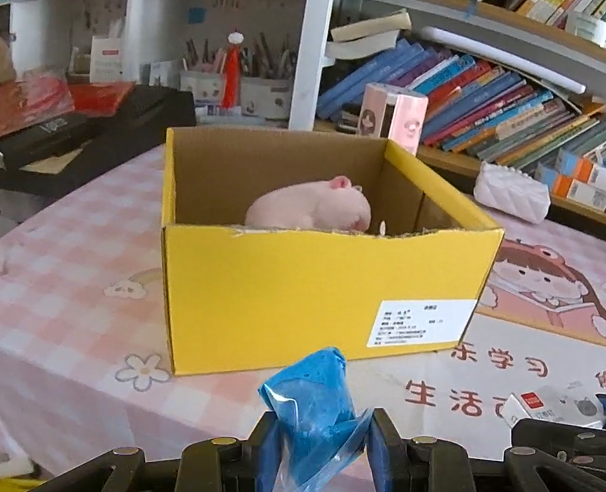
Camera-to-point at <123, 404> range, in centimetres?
approx. 27.1 centimeters
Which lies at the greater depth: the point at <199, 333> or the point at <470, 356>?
the point at <470, 356>
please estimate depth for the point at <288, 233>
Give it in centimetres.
approx. 25.8 centimeters
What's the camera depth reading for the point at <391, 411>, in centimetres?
approx. 29.3 centimeters
